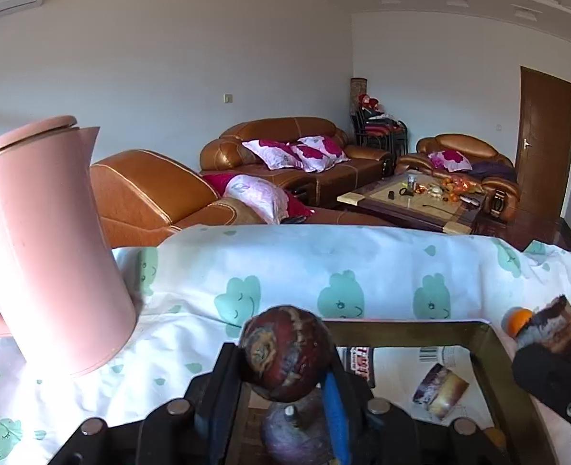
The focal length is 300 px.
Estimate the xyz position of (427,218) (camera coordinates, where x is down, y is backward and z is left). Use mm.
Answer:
(-95, -1418, -743)

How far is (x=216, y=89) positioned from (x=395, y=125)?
8.210 ft

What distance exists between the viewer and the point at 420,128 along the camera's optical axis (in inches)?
150.15

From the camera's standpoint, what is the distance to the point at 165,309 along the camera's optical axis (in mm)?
270

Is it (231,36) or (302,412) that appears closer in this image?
(302,412)

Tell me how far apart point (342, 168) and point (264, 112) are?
3.472 ft

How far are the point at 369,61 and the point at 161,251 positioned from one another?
15.630 feet

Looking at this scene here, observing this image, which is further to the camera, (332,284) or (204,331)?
(332,284)

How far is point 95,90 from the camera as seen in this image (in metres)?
1.620

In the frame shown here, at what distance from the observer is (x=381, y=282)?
0.262 meters

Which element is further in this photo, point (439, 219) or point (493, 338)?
point (439, 219)

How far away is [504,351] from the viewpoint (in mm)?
158

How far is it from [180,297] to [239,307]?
0.065 m

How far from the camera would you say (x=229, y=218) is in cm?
102.9

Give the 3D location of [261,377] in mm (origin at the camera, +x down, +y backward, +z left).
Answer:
(51, -94, 9)

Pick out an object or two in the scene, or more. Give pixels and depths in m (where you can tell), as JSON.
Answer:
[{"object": "tin tray", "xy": [521, 409]}, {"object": "pink kettle", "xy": [43, 247], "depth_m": 0.167}, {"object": "round dark-red fruit", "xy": [286, 357], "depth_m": 0.093}]

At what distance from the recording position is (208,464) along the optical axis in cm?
5.7

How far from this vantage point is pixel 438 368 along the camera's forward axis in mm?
164
